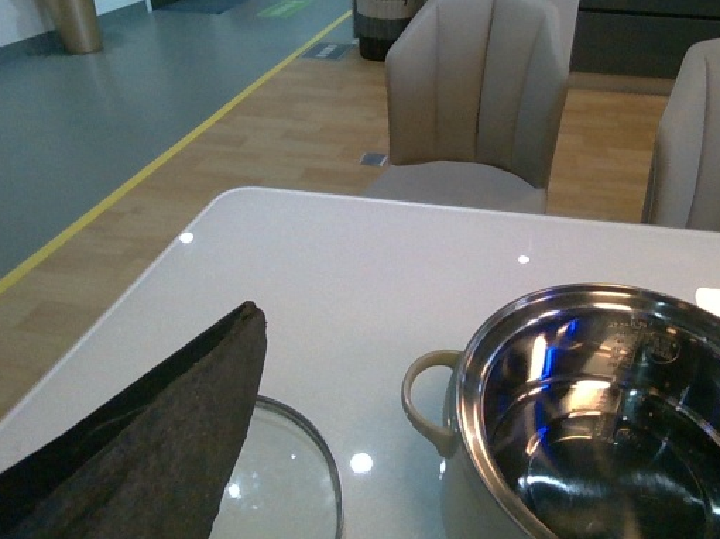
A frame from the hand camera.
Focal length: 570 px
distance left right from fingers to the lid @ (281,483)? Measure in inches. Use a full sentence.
To be in line with the lid @ (281,483), the fingertips should slide 5.4 in to the left.
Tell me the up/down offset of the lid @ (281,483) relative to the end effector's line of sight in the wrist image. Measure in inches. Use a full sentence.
In the gripper's frame, the lid @ (281,483) sits relative to its pointing line, up or down, at 13.5 in down.
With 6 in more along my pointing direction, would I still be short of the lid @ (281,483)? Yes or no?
Yes
